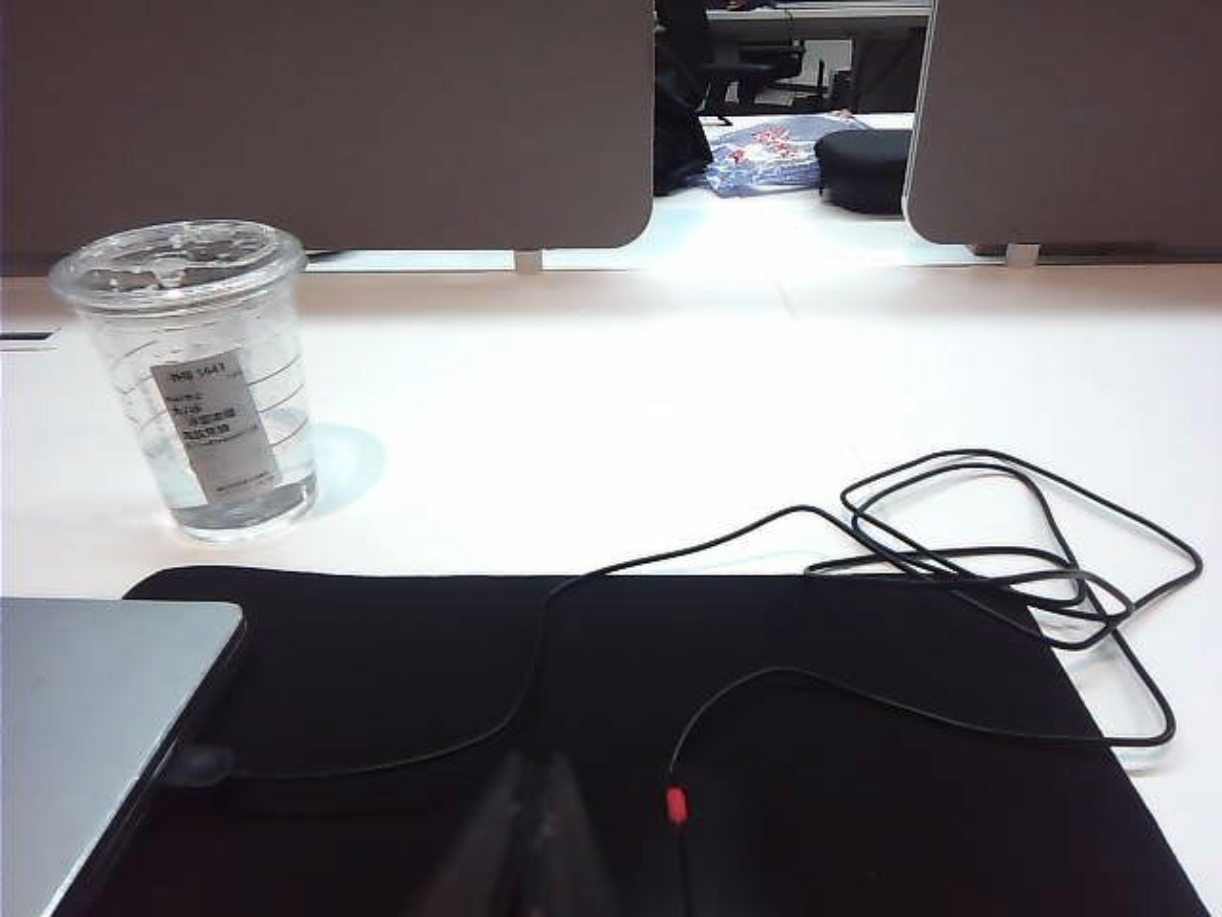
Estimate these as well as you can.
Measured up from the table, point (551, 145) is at 4.0 in.
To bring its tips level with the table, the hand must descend 5.7 in.
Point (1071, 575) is 0.0 in above the table.
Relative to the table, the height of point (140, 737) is 1.0 in.
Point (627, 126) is 4.5 in above the table.
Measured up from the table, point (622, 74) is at 6.0 in.
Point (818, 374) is 0.0 in above the table.
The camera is 8.9 in above the table.
